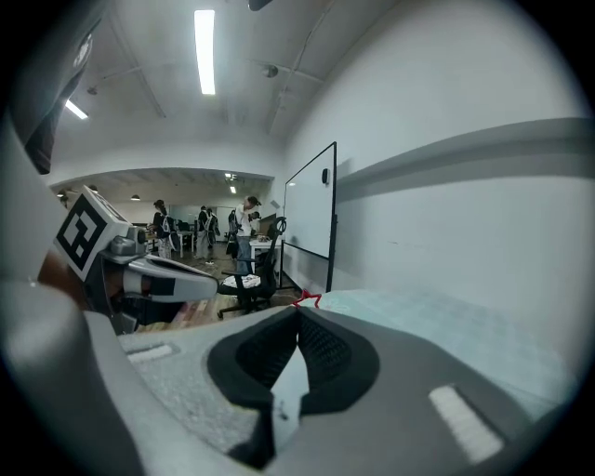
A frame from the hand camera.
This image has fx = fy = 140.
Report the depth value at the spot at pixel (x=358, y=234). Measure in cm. Approximately 116.0cm
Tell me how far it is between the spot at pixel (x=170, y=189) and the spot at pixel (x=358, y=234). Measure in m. Approximately 7.092m
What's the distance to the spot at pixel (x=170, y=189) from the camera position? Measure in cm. Approximately 453.3cm
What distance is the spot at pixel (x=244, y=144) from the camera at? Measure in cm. Approximately 267.5cm
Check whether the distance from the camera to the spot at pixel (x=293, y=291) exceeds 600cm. No
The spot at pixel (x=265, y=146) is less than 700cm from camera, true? Yes
